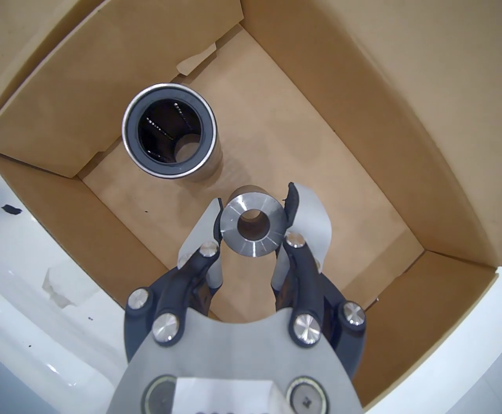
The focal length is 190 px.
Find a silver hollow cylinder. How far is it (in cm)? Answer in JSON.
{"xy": [170, 129], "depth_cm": 13.2}
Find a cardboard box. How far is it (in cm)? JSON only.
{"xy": [312, 99], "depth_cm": 15.3}
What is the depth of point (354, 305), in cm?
6.8
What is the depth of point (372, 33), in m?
0.090
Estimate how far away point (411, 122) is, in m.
0.101
